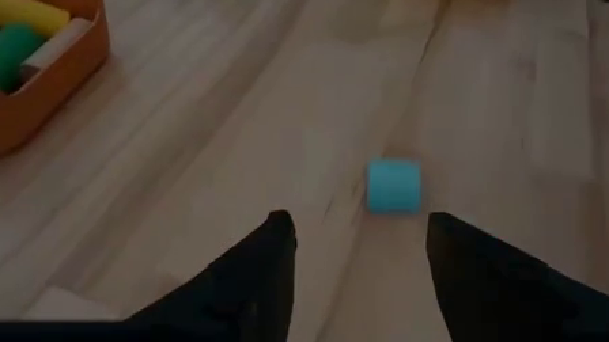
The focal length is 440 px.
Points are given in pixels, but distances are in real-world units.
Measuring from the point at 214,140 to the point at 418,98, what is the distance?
152 millimetres

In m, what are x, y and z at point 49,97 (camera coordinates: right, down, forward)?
(-0.169, -0.049, 0.297)

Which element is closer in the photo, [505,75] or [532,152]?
[532,152]

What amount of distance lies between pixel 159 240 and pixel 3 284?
7.6cm

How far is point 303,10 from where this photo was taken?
0.404 m

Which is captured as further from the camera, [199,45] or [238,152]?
[199,45]

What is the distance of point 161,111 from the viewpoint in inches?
12.27

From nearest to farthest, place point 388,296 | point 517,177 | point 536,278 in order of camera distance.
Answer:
point 536,278, point 388,296, point 517,177

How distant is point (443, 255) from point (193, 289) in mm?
53

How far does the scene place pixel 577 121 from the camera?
31.2cm

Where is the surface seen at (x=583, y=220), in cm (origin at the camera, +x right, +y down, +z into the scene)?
(16.7, 3.0, 25.4)

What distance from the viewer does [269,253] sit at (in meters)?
0.081

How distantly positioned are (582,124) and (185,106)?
0.943 ft

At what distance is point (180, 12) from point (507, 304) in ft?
1.294

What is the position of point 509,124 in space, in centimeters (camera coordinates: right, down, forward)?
(14.7, -3.4, 30.8)

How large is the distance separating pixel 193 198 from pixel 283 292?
0.184m

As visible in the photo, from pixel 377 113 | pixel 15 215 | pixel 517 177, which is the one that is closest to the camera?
pixel 15 215

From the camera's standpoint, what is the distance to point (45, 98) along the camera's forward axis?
11.56 inches

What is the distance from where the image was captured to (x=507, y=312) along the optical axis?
6.9 centimetres

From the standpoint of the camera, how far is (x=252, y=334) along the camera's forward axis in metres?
0.066

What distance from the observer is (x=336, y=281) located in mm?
229

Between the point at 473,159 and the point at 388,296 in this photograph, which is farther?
the point at 473,159

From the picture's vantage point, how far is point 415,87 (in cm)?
33.3
